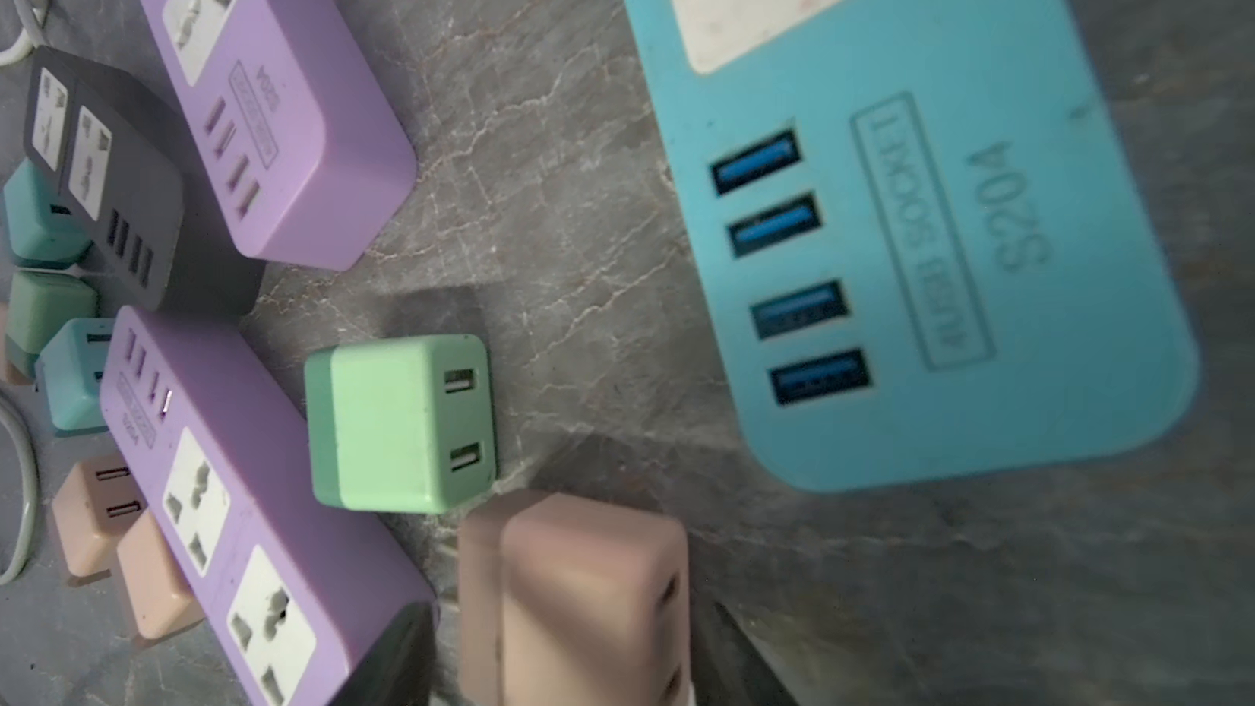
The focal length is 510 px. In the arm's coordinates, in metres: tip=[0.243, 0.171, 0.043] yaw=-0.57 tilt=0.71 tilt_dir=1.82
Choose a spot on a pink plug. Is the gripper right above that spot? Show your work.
Pink plug: pixel (573, 650)
Where the gripper would land: (559, 627)
Offset right in the image ≈ 0.004 m
Offset up in the image ≈ -0.004 m
Image right, in the arm's axes = (cos(yaw), sin(yaw)) = (cos(-0.57), sin(-0.57)) = (0.842, -0.540)
Image up, in the arm's axes = (-sin(yaw), cos(yaw)) = (0.540, 0.842)
Move = offset right × image right + offset up × image up = 0.004 × (0.842, -0.540) + (-0.004) × (0.540, 0.842) = (0.001, -0.006) m
Target = tip + move = (0.243, 0.171) + (0.001, -0.006) = (0.244, 0.165) m
Length of the move = √(0.001² + (-0.006)²) = 0.006 m
Lined up (within 0.02 m)? 0.006 < 0.02, so yes
